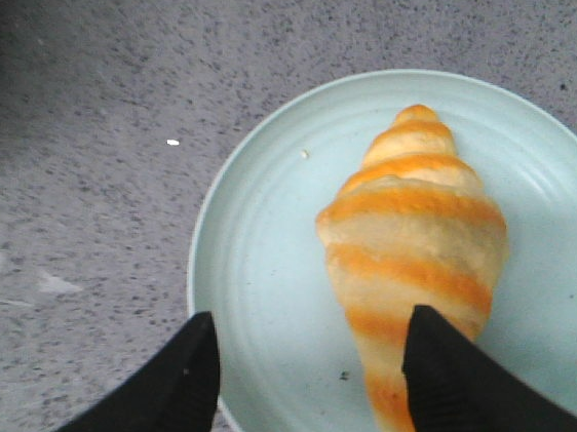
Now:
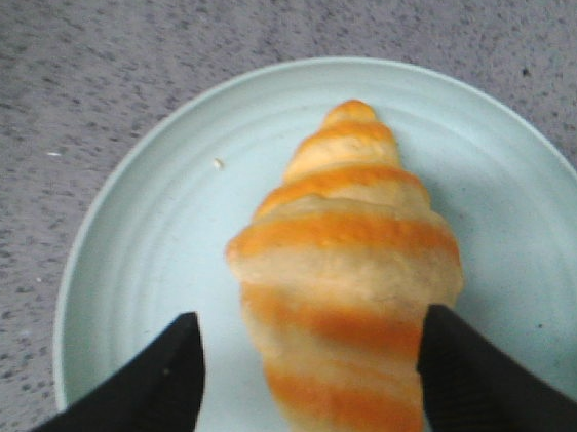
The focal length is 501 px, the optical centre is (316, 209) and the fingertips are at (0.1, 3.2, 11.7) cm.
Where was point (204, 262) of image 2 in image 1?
[294, 231]
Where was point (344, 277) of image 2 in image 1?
[417, 237]
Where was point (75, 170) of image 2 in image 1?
[190, 156]
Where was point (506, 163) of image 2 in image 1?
[546, 161]
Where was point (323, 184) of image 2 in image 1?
[398, 167]
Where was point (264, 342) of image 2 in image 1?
[349, 288]
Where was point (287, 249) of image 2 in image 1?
[372, 214]
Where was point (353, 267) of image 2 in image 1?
[424, 229]
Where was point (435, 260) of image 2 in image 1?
[489, 229]
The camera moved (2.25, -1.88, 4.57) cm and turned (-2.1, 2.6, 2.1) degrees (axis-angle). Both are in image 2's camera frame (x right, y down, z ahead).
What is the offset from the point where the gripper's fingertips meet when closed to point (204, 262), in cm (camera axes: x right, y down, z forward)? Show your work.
Match in image 1: (294, 231)
Lens distortion: small
Corrected for the turn = (294, 231) rotated by (2.1, -2.6, -2.1) degrees = (272, 214)
Disparity in x = 272 - 204 = 68 px
Pixels from centre = 272 - 316 = -44 px
Depth = (focal length * move right - pixels from centre * move ahead) / disparity = (501 * 2.25 - (-44) * 4.57) / 68 = (1127.25 - (-201.08)) / 68 = 1328.33 / 68 = 19.5 cm
Right of the camera = (x - centre x) * depth / focal length = (204 - 316) * 19.5 / 501 = -4.4 cm
Down from the camera = (y - centre y) * depth / focal length = (262 - 209) * 19.5 / 501 = 2.1 cm
From the fingertips = (right, down, depth) - fingertips = (-4.4, 2.1, 19.5) - (0.1, 3.2, 11.7) = (-4.5, -1.1, 7.8) cm
If I closed now, would that point be between the fingertips? no
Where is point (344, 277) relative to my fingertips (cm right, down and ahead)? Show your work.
Match in image 1: (417, 237)
Lens distortion: small
Corrected for the turn = (417, 237) rotated by (2.1, -2.6, -2.1) degrees = (394, 215)
Disparity in y = 215 - 277 = -62 px
Pixels from centre = 215 - 209 = 6 px
Depth = (focal length * move down - pixels from centre * move ahead) / disparity = (501 * (-1.88) - 6 * 4.57) / (-62) = (-941.88 - 27.42) / (-62) = -969.3 / (-62) = 15.6 cm
Right of the camera = (x - centre x) * depth / focal length = (344 - 316) * 15.6 / 501 = 0.9 cm
Down from the camera = (y - centre y) * depth / focal length = (277 - 209) * 15.6 / 501 = 2.1 cm
From the fingertips = (right, down, depth) - fingertips = (0.9, 2.1, 15.6) - (0.1, 3.2, 11.7) = (0.8, -1.1, 3.9) cm
If I closed now, would that point be between the fingertips? no
